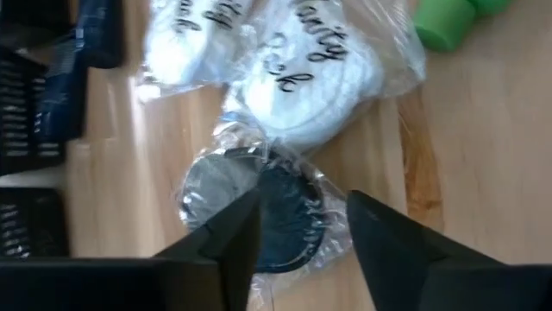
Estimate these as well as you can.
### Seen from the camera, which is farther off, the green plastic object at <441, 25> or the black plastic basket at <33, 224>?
black plastic basket

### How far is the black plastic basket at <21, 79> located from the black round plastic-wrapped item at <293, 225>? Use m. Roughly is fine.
0.25

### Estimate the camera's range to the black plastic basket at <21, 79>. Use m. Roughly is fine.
0.22

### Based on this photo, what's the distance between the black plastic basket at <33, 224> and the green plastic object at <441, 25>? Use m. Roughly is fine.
0.32

